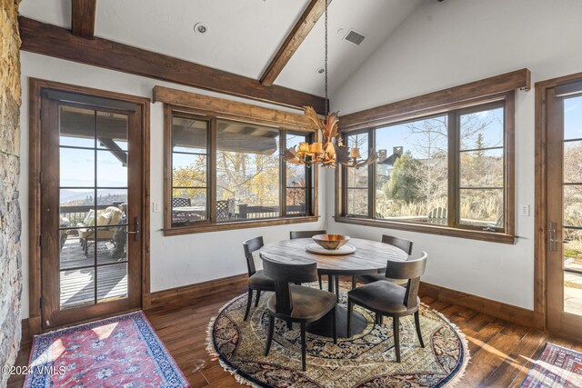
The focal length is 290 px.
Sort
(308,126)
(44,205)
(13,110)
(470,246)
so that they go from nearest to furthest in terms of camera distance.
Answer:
(13,110), (44,205), (470,246), (308,126)

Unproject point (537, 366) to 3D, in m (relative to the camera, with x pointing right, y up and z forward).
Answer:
(1.96, -1.37, 2.28)

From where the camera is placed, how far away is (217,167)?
405 centimetres

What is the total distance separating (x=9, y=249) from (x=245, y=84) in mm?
3160

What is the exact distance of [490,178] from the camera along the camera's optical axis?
3.33 metres

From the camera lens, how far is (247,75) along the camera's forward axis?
13.6ft

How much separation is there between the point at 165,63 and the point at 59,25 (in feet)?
3.28

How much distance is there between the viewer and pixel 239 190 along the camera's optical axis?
4.30m

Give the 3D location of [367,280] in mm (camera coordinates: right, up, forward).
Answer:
(825, -927, 3088)

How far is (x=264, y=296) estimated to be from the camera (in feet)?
11.9

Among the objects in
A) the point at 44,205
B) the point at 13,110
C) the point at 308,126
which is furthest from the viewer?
the point at 308,126

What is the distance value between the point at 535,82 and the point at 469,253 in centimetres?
193

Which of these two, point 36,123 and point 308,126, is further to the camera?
point 308,126

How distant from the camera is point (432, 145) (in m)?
3.87

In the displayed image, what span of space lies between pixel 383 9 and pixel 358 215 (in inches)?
118

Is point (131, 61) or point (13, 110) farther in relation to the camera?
point (131, 61)

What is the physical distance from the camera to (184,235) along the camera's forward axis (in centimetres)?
369

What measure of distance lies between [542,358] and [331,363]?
1776 millimetres

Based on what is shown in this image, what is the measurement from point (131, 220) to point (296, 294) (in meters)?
2.16

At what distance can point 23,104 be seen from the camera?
2.73m

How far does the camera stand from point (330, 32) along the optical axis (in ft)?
12.6

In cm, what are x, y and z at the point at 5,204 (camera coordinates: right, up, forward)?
(-209, -8, 210)

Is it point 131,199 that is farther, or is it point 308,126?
point 308,126
